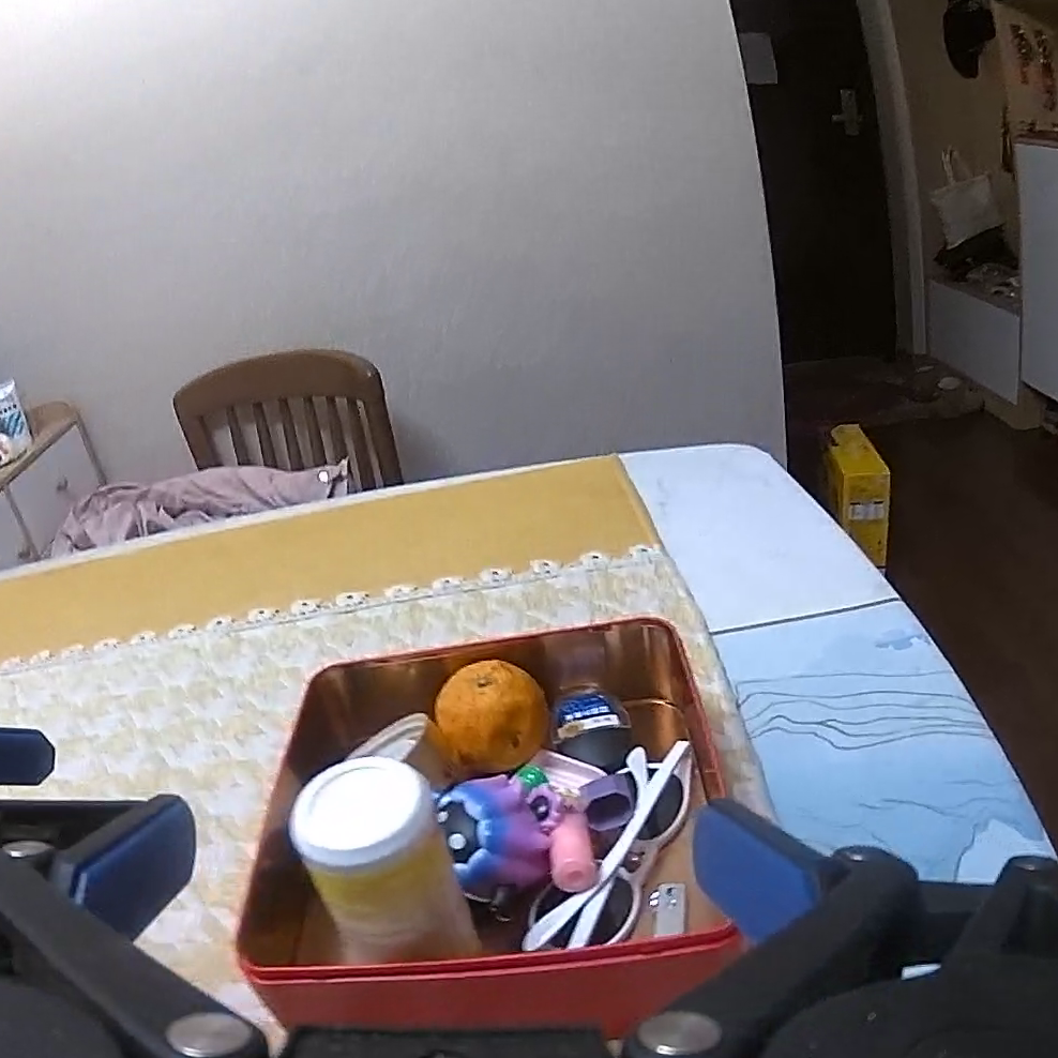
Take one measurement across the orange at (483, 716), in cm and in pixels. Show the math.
Actual size ≈ 5.4 cm
Endpoints: (434, 723), (550, 708)
Size in pixels = √((550 − 434)² + (723 − 708)²) = 117 px
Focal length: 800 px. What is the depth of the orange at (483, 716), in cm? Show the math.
Depth = focal length × actual size ÷ size in pixels = 800 × 5.4 ÷ 117 = 36.9 cm
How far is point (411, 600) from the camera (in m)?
0.56
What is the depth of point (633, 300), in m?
1.26
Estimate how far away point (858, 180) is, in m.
2.38
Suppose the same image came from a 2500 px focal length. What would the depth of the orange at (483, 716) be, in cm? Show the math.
Depth = focal length × actual size ÷ size in pixels = 2500 × 5.4 ÷ 117 = 115.4 cm
